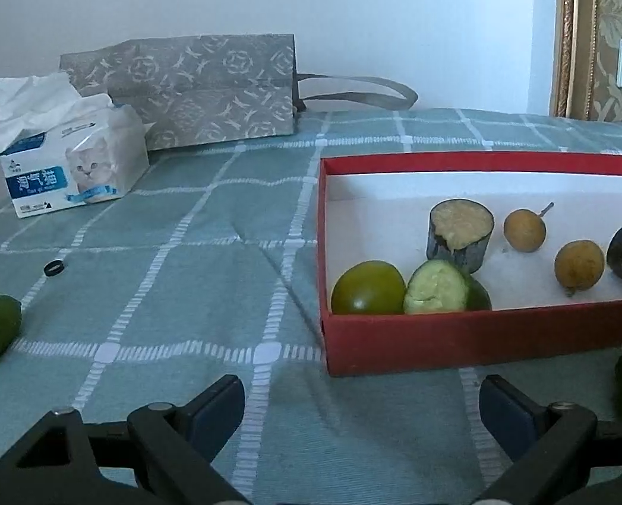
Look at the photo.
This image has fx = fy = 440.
What's the distance to the point at column 149, row 239 from the camera position? Reply in plain English.
=> The point at column 149, row 239 appears at a camera distance of 31.0 centimeters.
Which is further into the scene, the point at column 301, row 97 or the point at column 560, row 424? Reply in plain English.
=> Of the point at column 301, row 97 and the point at column 560, row 424, the more distant from the viewpoint is the point at column 301, row 97.
Measure how far the point at column 491, row 327 and the point at column 453, row 491 are from each other. Reply in plain English.
=> Going straight from the point at column 491, row 327 to the point at column 453, row 491 covers 6.7 centimeters.
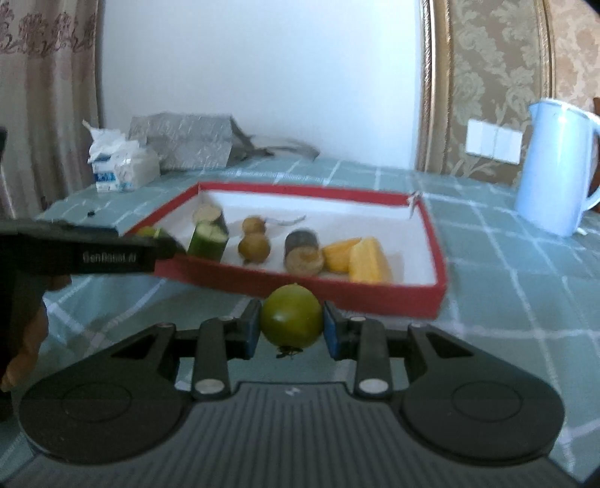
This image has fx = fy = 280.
What's the distance to the point at column 105, row 267 from the camera position? Reply in plain English.
=> The point at column 105, row 267 appears at a camera distance of 12.3 centimeters.
Which is further into the scene, the point at column 275, row 80 or the point at column 384, row 303? Reply in plain English.
=> Of the point at column 275, row 80 and the point at column 384, row 303, the more distant from the viewpoint is the point at column 275, row 80.
Measure how far the point at column 384, row 303 and the point at column 493, row 45 are from each other. Reply in plain English.
=> Going straight from the point at column 384, row 303 to the point at column 493, row 45 covers 73.8 centimeters.
